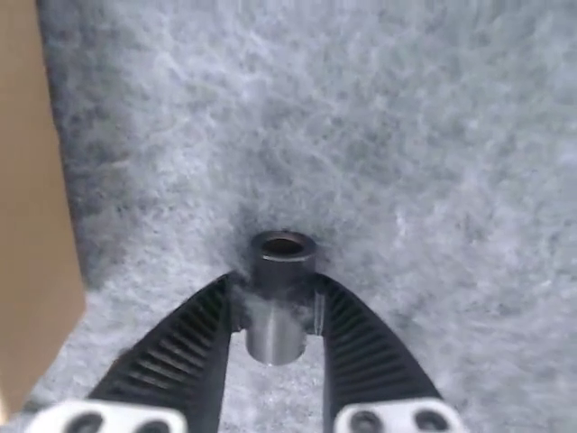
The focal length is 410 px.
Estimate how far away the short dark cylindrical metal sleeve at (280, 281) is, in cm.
11.1
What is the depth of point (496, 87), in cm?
9.6
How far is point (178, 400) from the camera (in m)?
0.080
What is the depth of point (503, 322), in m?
0.122
